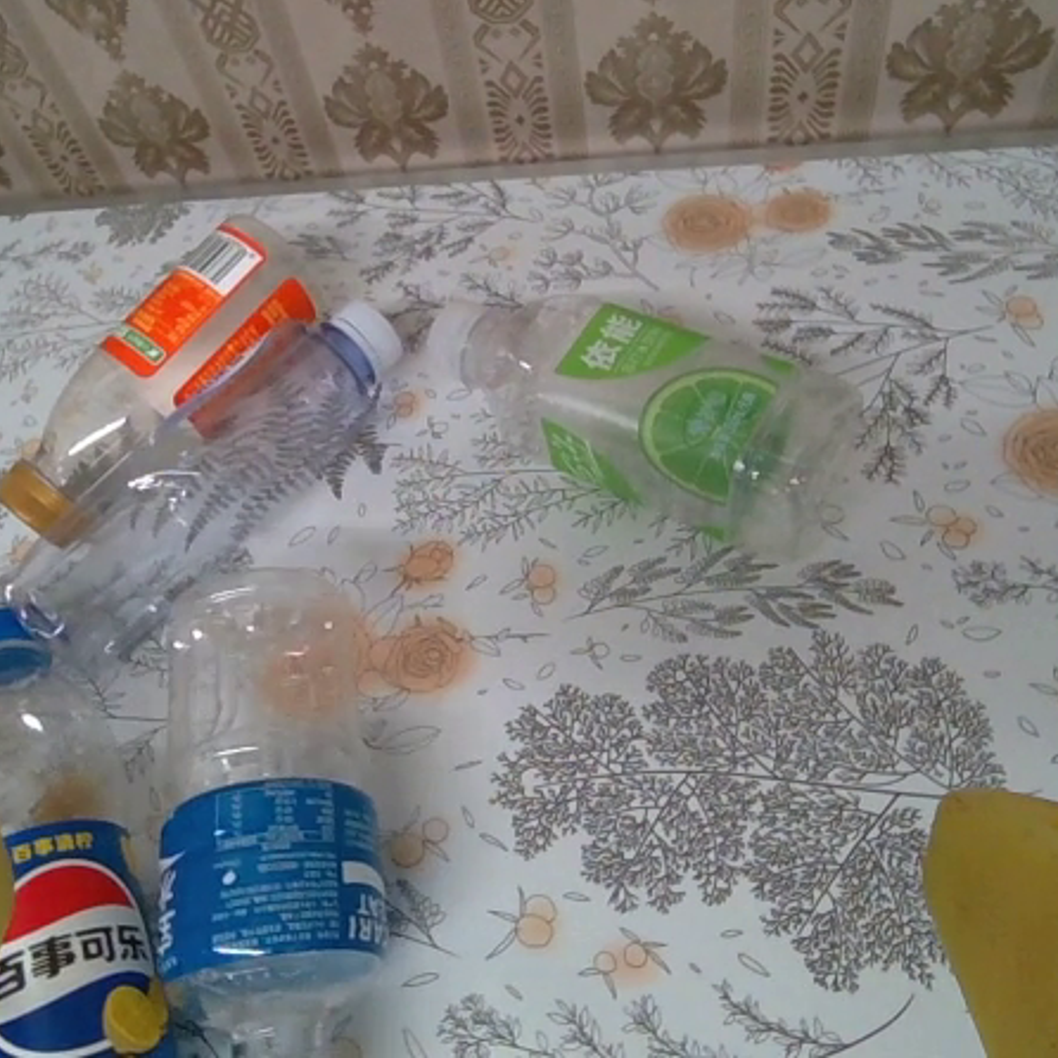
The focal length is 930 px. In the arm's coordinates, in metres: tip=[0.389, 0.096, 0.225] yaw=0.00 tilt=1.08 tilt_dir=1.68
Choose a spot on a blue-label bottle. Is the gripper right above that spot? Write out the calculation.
Blue-label bottle: at (264, 848)
Spot straight below the gripper: (614, 1045)
Offset right in the picture ≈ -0.085 m
Offset up in the picture ≈ 0.044 m
Picture right, in the arm's axes = (cos(yaw), sin(yaw)) = (cos(0.00), sin(0.00)) = (1.000, 0.000)
Picture up, in the arm's axes = (-sin(yaw), cos(yaw)) = (0.000, 1.000)
Move = offset right × picture right + offset up × picture up = -0.085 × (1.000, 0.000) + 0.044 × (0.000, 1.000) = (-0.085, 0.044) m
Target = tip + move = (0.389, 0.096) + (-0.085, 0.044) = (0.304, 0.140) m
Length of the move = √((-0.085)² + 0.044²) = 0.096 m
Lined up (within 0.02 m)? 0.096 ≥ 0.02, so no
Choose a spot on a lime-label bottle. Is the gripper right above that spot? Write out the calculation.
Lime-label bottle: at (686, 418)
Spot straight below the gripper: (614, 1045)
Offset right in the picture ≈ 0.048 m
Offset up in the picture ≈ 0.170 m
Picture right, in the arm's axes = (cos(yaw), sin(yaw)) = (cos(0.00), sin(0.00)) = (1.000, 0.000)
Picture up, in the arm's axes = (-sin(yaw), cos(yaw)) = (0.000, 1.000)
Move = offset right × picture right + offset up × picture up = 0.048 × (1.000, 0.000) + 0.170 × (0.000, 1.000) = (0.048, 0.170) m
Target = tip + move = (0.389, 0.096) + (0.048, 0.170) = (0.437, 0.266) m
Length of the move = √(0.048² + 0.170²) = 0.177 m
Lined up (within 0.02 m)? 0.177 ≥ 0.02, so no
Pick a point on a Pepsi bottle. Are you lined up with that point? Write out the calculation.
Pepsi bottle: at (69, 964)
Spot straight below the gripper: (614, 1045)
Offset right in the picture ≈ -0.140 m
Offset up in the picture ≈ 0.019 m
Picture right, in the arm's axes = (cos(yaw), sin(yaw)) = (cos(0.00), sin(0.00)) = (1.000, 0.000)
Picture up, in the arm's axes = (-sin(yaw), cos(yaw)) = (0.000, 1.000)
Move = offset right × picture right + offset up × picture up = -0.140 × (1.000, 0.000) + 0.019 × (0.000, 1.000) = (-0.140, 0.019) m
Target = tip + move = (0.389, 0.096) + (-0.140, 0.019) = (0.249, 0.115) m
Length of the move = √((-0.140)² + 0.019²) = 0.141 m
Lined up (within 0.02 m)? 0.141 ≥ 0.02, so no
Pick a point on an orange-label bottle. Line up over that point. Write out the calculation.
Orange-label bottle: at (164, 359)
Spot straight below the gripper: (614, 1045)
Offset right in the picture ≈ -0.147 m
Offset up in the picture ≈ 0.238 m
Picture right, in the arm's axes = (cos(yaw), sin(yaw)) = (cos(0.00), sin(0.00)) = (1.000, 0.000)
Picture up, in the arm's axes = (-sin(yaw), cos(yaw)) = (0.000, 1.000)
Move = offset right × picture right + offset up × picture up = -0.147 × (1.000, 0.000) + 0.238 × (0.000, 1.000) = (-0.147, 0.238) m
Target = tip + move = (0.389, 0.096) + (-0.147, 0.238) = (0.242, 0.334) m
Length of the move = √((-0.147)² + 0.238²) = 0.280 m
Lined up before moving (within 0.02 m)? 0.280 ≥ 0.02, so no
